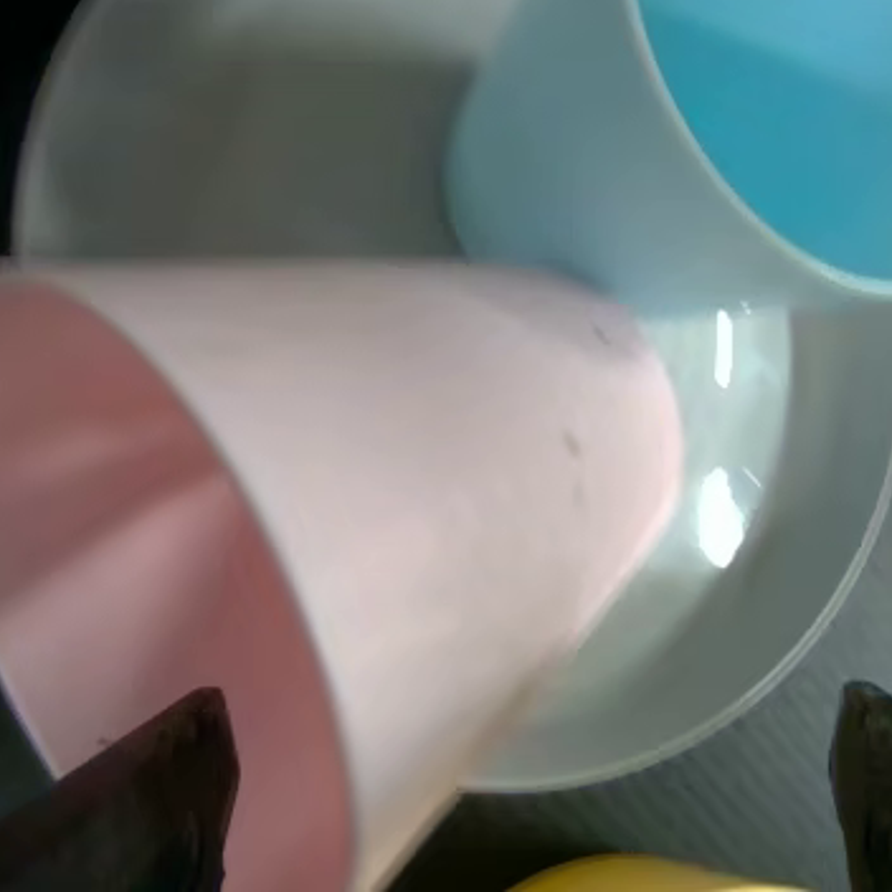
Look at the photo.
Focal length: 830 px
Using a depth slice that isolates whichever of the blue cup near 809,97 and the pink cup near 302,475 is nearer, would the slice exclude the pink cup near 302,475? Answer: No
Suppose the blue cup near 809,97 gets carried past the pink cup near 302,475 to its far side. Would it go right or left across the image? Answer: Left
Suppose this photo were printed on window glass so it reads correctly from indoors. Seen from outdoors, is the pink cup near 302,475 to the left or right of the blue cup near 809,97? Answer: Right
If the pink cup near 302,475 were perfectly sharp in this shot, would any blur on the blue cup near 809,97 come from it being in front of the focus or behind the focus? Answer: Behind the focus
Would a line sliding down from the top of the photo reach the blue cup near 809,97 before the pink cup near 302,475? Answer: Yes
